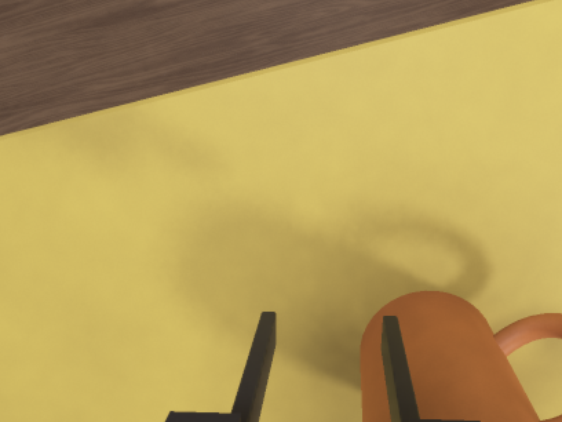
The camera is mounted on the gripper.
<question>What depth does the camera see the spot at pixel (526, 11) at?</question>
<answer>The depth is 18.3 cm.</answer>
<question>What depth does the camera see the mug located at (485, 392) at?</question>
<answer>The depth is 15.7 cm.</answer>
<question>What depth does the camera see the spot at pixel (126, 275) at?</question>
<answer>The depth is 24.3 cm.</answer>
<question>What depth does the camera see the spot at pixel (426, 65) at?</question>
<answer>The depth is 19.5 cm.</answer>
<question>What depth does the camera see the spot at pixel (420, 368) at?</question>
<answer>The depth is 17.4 cm.</answer>
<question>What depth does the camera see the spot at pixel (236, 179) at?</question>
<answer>The depth is 22.1 cm.</answer>
